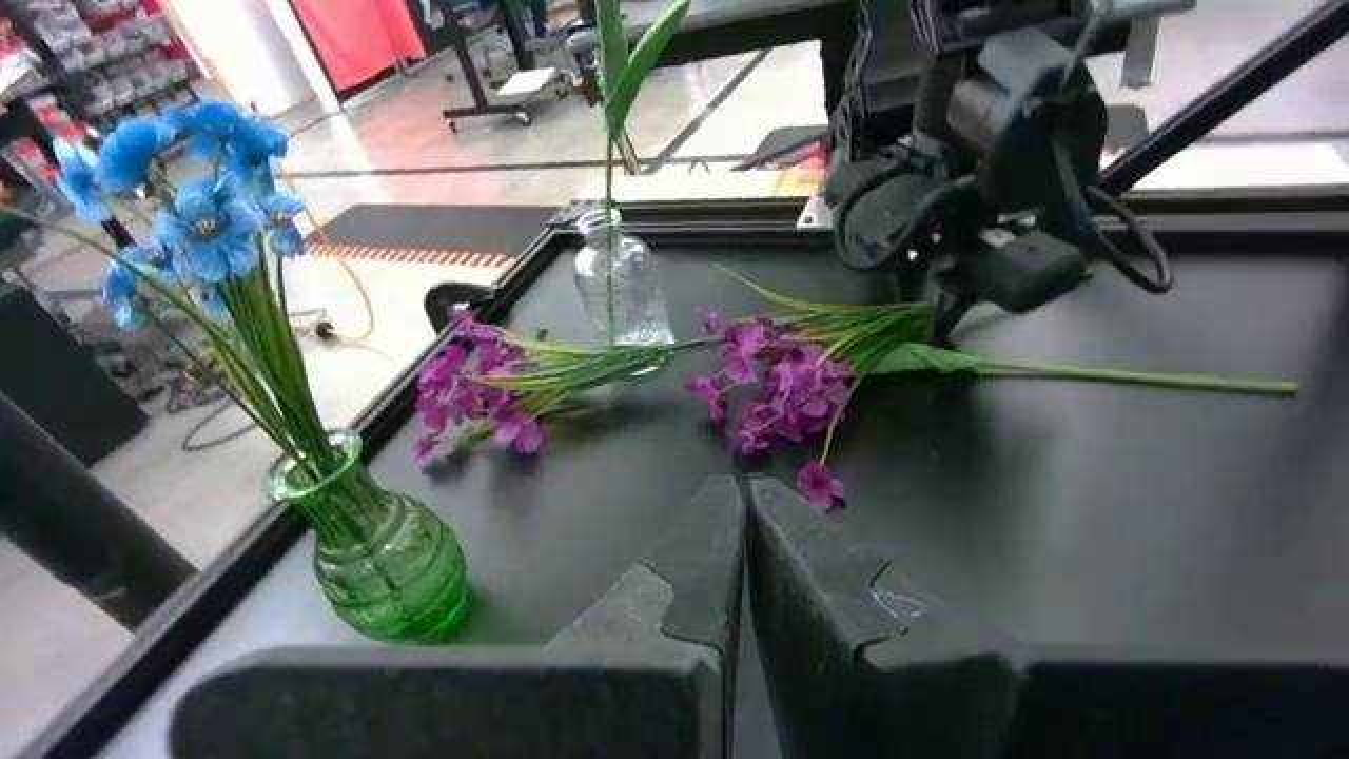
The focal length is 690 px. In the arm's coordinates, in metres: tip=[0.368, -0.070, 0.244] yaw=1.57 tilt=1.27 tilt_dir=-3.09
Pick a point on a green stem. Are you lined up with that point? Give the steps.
Green stem: at (995, 367)
Where the gripper would land if lowered vertically: below the picture
Gap right in the picture ≈ 0.177 m
Gap up in the picture ≈ 0.313 m
Picture right, in the arm's axes = (cos(yaw), sin(yaw)) = (cos(1.57), sin(1.57)) = (0.001, 1.000)
Picture up, in the arm's axes = (-sin(yaw), cos(yaw)) = (-1.000, 0.001)
Move = gap right × picture right + gap up × picture up = 0.177 × (0.001, 1.000) + 0.313 × (-1.000, 0.001) = (-0.313, 0.177) m
New position = tip + move = (0.368, -0.070) + (-0.313, 0.177) = (0.055, 0.107) m
Length of the move = √((-0.313)² + 0.177²) = 0.360 m
Lined up (within 0.02 m)? 0.360 ≥ 0.02, so no
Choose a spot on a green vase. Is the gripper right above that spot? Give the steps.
Green vase: at (390, 568)
Where the gripper would land if lowered vertically: below the picture
Gap right in the picture ≈ -0.202 m
Gap up in the picture ≈ 0.160 m
Picture right, in the arm's axes = (cos(yaw), sin(yaw)) = (cos(1.57), sin(1.57)) = (0.001, 1.000)
Picture up, in the arm's axes = (-sin(yaw), cos(yaw)) = (-1.000, 0.001)
Move = gap right × picture right + gap up × picture up = -0.202 × (0.001, 1.000) + 0.160 × (-1.000, 0.001) = (-0.160, -0.202) m
New position = tip + move = (0.368, -0.070) + (-0.160, -0.202) = (0.208, -0.272) m
Length of the move = √((-0.160)² + (-0.202)²) = 0.258 m
Lined up (within 0.02 m)? 0.258 ≥ 0.02, so no
